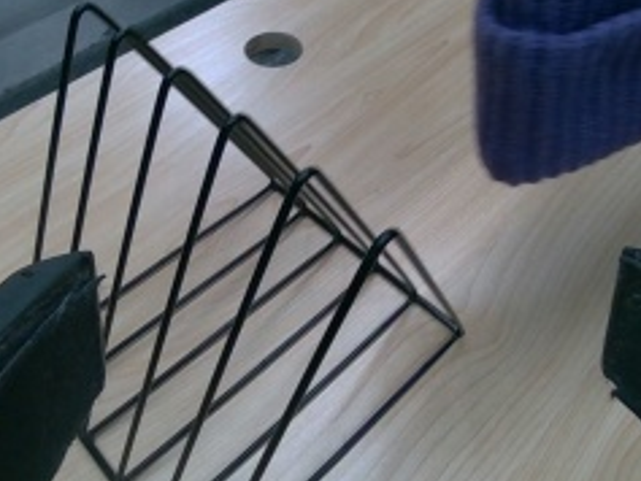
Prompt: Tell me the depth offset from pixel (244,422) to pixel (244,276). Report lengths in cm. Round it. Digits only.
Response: 5

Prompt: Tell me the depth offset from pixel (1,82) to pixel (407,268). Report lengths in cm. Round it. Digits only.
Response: -95

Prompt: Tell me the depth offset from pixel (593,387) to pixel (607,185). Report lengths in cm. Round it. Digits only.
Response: 9

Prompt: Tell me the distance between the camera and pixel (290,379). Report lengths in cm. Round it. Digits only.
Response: 32

